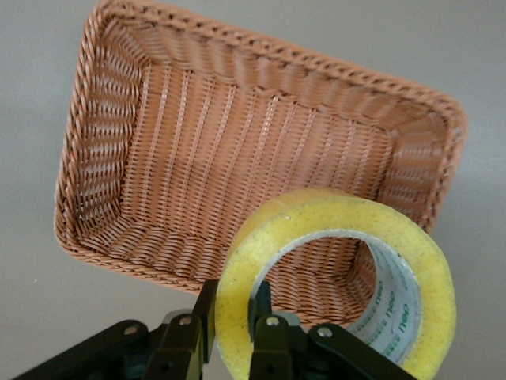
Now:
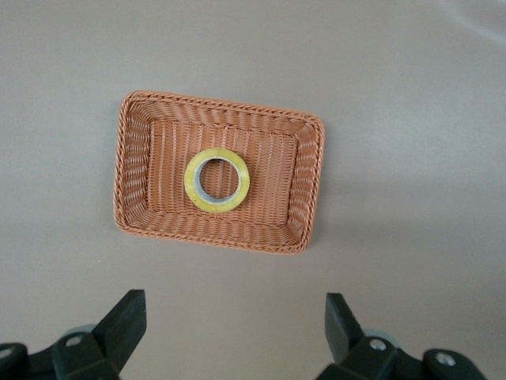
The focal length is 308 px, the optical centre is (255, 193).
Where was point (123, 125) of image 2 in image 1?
[88, 60]
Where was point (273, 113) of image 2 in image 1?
[375, 84]
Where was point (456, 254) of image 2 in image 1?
out of view
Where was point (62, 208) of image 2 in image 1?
out of view
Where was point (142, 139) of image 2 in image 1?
[125, 95]
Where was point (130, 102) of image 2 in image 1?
[107, 17]
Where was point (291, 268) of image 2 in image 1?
hidden
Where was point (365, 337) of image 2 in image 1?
on the gripper
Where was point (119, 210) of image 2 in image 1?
[65, 217]
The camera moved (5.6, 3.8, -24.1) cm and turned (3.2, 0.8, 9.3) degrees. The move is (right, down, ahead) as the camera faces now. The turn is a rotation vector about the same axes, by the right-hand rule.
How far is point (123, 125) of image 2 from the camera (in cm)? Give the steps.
Match in image 1: (88, 60)
Lens distortion: small
Without the rotation = (88, 60) rotated by (-3.2, -0.8, -9.3) degrees = (68, 107)
Shift in x = 68 - 123 = -55 px
Pixels from centre = 68 - 255 = -187 px
Depth = (focal length × move right - pixels from centre × move ahead) / shift = (308 × 5.6 - (-187) × (-24.1)) / (-55) = (1724.8 - 4506.7) / (-55) = -2781.9 / (-55) = 50.6 cm
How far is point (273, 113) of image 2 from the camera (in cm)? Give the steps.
Match in image 1: (375, 84)
Lens distortion: small
Without the rotation = (375, 84) rotated by (-3.2, -0.8, -9.3) degrees = (351, 86)
Shift in x = 351 - 273 = 78 px
Pixels from centre = 351 - 255 = 96 px
Depth = (focal length × move right - pixels from centre × move ahead) / shift = (308 × 5.6 - 96 × (-24.1)) / 78 = (1724.8 - (-2313.6)) / 78 = 4038.4 / 78 = 51.8 cm
